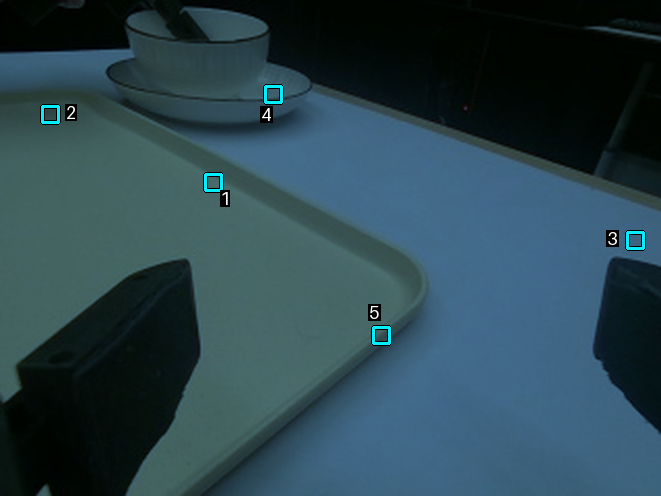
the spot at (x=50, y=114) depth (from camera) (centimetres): 36.3
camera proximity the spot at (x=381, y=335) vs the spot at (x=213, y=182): spot at (x=381, y=335)
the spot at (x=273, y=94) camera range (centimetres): 45.2
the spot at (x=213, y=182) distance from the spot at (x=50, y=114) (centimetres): 17.6
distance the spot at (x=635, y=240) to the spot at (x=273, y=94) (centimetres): 34.1
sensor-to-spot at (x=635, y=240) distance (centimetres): 28.4
